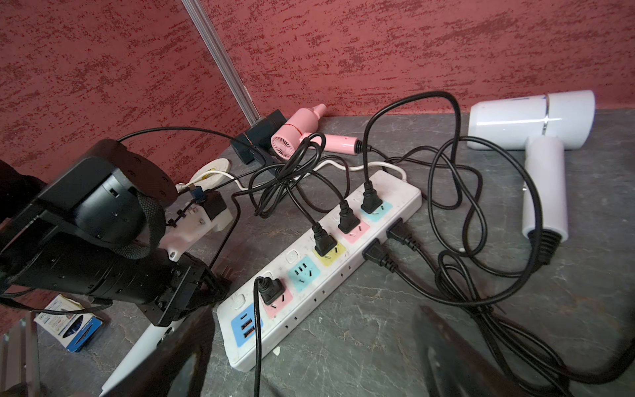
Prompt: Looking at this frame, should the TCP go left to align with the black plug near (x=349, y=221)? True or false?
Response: false

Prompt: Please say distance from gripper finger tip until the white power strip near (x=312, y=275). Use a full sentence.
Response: The white power strip near (x=312, y=275) sits 7 inches from the gripper's fingertips.

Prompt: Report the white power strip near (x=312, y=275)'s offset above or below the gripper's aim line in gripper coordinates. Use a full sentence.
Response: The TCP, moving up or down in the gripper's frame to center on the white power strip near (x=312, y=275), needs to go 5 inches down.

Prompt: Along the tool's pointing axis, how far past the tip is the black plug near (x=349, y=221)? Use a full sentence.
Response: The approach depth from the fingertips to the black plug near (x=349, y=221) is about 7 inches.

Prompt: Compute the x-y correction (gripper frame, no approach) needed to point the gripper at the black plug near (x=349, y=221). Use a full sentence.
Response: The in-plane displacement from the gripper axis to the black plug near (x=349, y=221) amounts to 2 inches right and 3 inches down.

